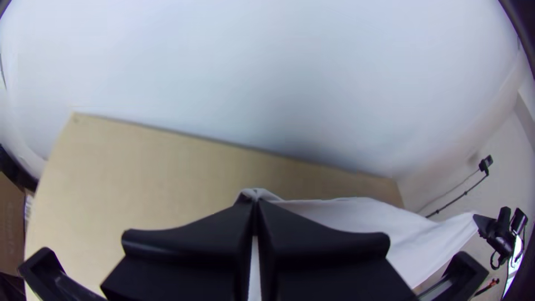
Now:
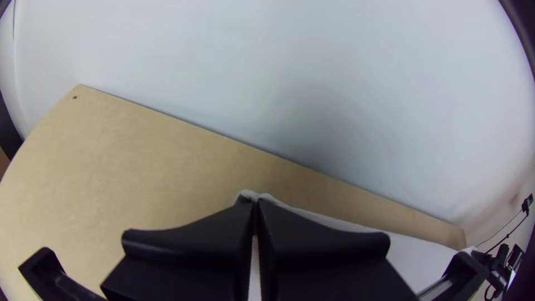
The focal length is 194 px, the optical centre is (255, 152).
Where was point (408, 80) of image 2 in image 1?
[238, 86]
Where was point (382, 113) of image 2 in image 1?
[230, 105]
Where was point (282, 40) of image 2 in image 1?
[167, 85]
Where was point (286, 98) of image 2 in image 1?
[177, 108]
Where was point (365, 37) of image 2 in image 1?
[203, 74]
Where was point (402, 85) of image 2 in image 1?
[235, 89]
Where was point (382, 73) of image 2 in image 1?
[219, 87]
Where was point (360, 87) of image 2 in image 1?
[210, 96]
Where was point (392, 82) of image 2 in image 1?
[228, 89]
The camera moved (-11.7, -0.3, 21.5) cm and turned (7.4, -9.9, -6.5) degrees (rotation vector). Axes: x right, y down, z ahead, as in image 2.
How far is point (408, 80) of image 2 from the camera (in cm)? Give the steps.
Same point in image 1: (238, 86)
Lens distortion: too large to triangulate
Estimated depth ≈ 14.1 cm
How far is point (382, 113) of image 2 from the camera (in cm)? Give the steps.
Same point in image 1: (230, 105)
Lens distortion: too large to triangulate
Estimated depth ≈ 17.8 cm
